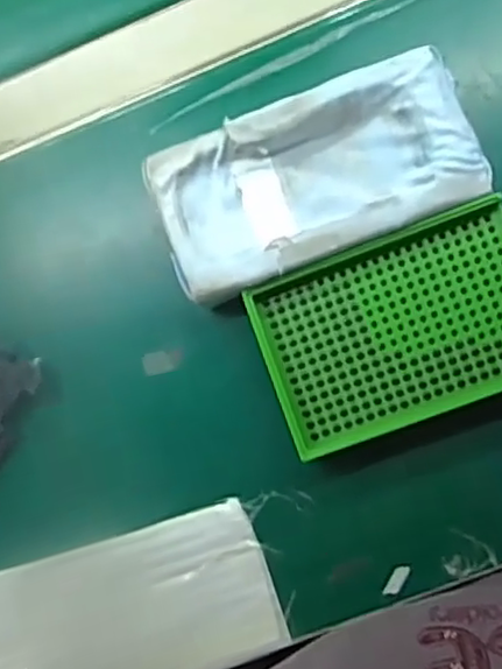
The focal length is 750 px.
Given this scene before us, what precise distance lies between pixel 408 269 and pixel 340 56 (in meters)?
0.126

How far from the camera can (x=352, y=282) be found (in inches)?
14.92

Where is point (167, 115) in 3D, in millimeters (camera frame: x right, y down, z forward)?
(-47, -122, 413)

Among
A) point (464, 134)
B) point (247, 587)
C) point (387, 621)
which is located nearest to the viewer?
point (387, 621)

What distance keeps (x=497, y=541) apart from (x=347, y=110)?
9.04 inches

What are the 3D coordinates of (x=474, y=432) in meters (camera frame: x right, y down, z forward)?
(0.115, 0.050, 0.382)

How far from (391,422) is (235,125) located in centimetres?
16.8

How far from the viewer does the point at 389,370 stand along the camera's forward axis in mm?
375

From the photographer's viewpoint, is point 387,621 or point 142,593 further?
point 142,593

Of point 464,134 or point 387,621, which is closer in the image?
point 387,621

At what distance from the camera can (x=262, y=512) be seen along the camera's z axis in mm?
398

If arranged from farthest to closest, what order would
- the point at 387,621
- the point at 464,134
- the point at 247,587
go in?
the point at 247,587 → the point at 464,134 → the point at 387,621

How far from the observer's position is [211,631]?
1.312ft

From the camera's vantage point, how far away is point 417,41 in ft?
1.267

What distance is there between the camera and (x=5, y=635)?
42.1 cm

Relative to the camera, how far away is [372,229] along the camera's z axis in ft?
1.179

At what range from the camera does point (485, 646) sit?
0.282 metres

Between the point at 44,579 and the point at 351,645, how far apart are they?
200mm

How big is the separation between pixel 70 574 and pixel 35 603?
0.025 metres

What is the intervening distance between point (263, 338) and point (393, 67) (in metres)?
0.150

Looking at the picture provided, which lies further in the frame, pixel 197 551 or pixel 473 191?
pixel 197 551

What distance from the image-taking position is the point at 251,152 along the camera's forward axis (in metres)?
0.378

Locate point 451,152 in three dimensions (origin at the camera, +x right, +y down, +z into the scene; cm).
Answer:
(9.8, -8.9, 35.3)
